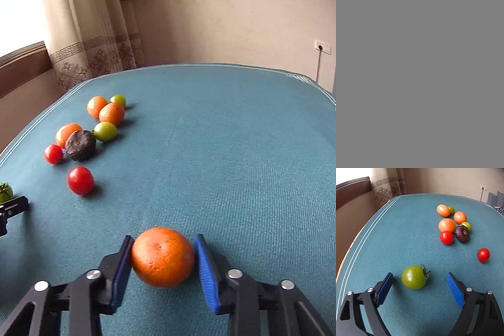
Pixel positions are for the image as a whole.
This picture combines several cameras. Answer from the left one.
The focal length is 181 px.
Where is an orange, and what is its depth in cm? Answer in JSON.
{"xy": [163, 257], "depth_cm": 9.6}
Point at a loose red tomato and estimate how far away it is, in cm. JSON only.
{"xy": [81, 181], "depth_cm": 16.2}
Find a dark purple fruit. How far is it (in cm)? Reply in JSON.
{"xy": [79, 145], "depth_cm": 20.3}
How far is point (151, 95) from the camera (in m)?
0.307
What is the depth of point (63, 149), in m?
0.236
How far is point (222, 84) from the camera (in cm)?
30.9
